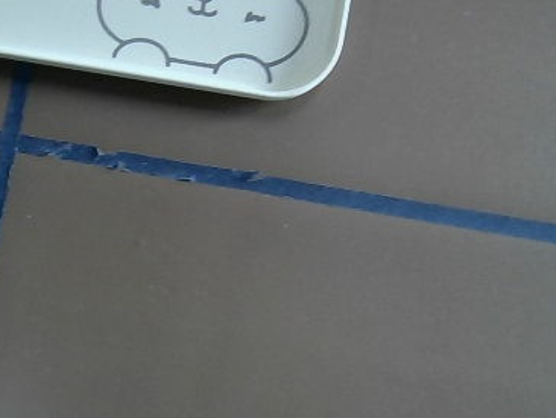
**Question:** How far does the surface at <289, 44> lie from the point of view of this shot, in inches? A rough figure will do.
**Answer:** Along the camera's viewing axis, the surface at <289, 44> is 15 inches out.

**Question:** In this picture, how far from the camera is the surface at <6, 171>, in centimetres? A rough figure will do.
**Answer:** The surface at <6, 171> sits 36 centimetres from the camera.

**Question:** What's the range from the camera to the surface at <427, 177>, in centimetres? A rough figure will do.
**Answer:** In this image, the depth of the surface at <427, 177> is roughly 38 centimetres.

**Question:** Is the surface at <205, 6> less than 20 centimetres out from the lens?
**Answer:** no

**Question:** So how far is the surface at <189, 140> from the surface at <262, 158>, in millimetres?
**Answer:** Measured in 3D, the distance from the surface at <189, 140> to the surface at <262, 158> is 40 millimetres.

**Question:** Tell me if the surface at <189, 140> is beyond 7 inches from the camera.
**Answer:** yes

